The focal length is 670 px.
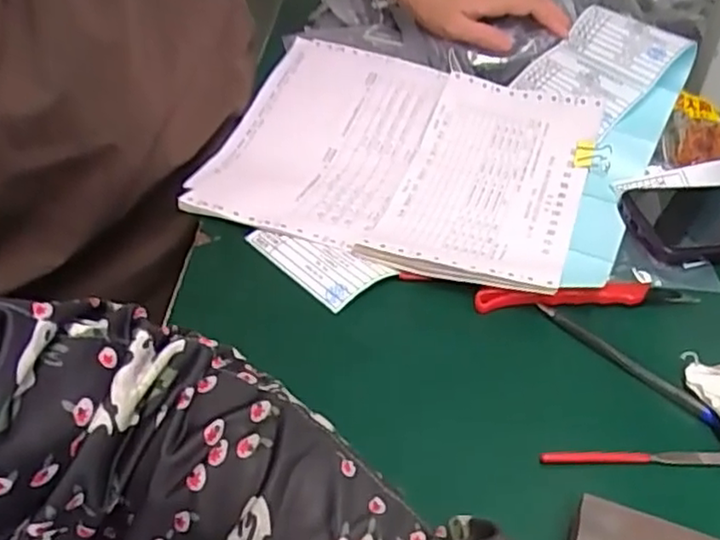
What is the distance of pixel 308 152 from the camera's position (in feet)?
1.918

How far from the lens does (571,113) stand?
1.931 ft

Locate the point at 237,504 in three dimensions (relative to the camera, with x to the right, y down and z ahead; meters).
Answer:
(-0.041, 0.079, 0.233)

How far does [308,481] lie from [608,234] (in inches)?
14.37

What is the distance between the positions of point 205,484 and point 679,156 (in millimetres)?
528

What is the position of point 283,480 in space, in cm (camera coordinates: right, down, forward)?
(-2.6, 7.2, 23.5)

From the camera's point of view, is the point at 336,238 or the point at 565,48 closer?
the point at 336,238

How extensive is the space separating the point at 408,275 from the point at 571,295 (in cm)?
11.2

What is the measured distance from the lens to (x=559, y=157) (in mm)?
567

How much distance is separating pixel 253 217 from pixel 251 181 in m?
0.067

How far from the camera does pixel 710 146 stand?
59.8cm

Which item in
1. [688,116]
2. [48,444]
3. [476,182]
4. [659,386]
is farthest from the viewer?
[688,116]

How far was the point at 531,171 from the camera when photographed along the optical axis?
56.4 cm

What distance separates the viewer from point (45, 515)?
23.7cm

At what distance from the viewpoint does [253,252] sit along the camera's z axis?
488 millimetres

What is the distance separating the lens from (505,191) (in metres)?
0.547

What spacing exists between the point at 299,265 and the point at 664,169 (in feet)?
1.116

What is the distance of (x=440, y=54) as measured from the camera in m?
0.663

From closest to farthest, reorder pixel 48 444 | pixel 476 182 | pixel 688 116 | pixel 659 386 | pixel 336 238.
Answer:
pixel 48 444 → pixel 659 386 → pixel 336 238 → pixel 476 182 → pixel 688 116

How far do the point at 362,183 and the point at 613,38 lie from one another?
292 mm

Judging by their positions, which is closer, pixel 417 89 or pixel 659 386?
pixel 659 386

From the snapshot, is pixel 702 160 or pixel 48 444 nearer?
pixel 48 444

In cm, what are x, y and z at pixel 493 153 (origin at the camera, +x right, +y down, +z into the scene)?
(11.7, -10.1, 57.4)
